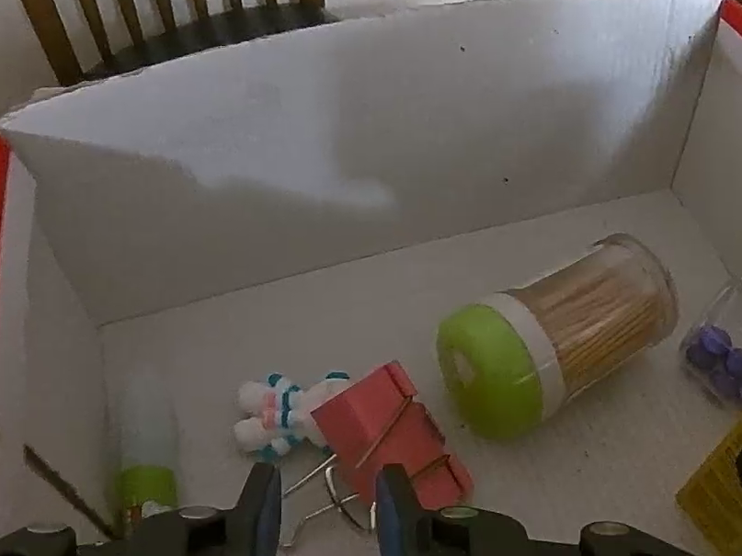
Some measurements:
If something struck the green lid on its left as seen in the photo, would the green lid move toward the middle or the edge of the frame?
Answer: the edge
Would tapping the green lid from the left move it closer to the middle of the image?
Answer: no
